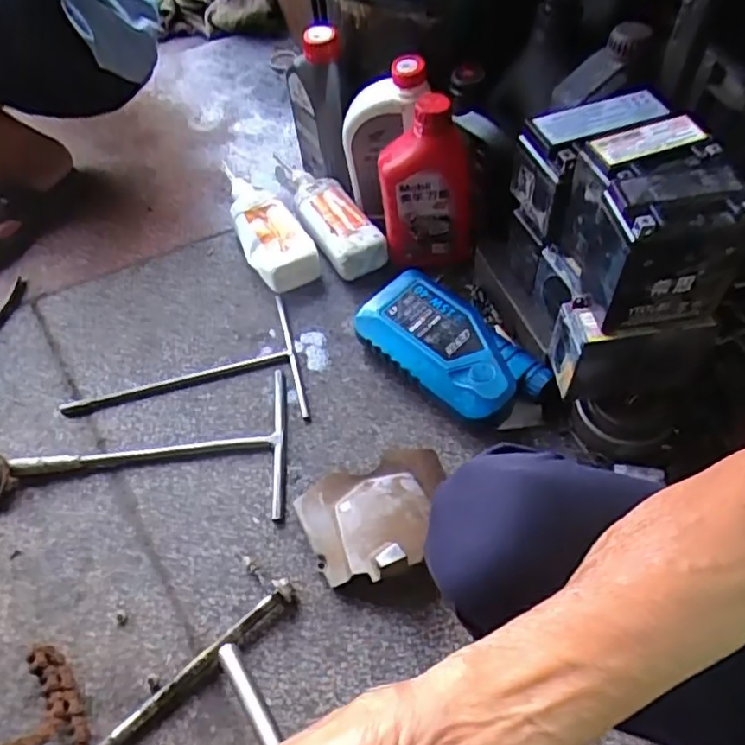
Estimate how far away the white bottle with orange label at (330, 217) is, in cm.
93.6
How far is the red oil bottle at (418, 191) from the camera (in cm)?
81.0
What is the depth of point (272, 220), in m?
0.916
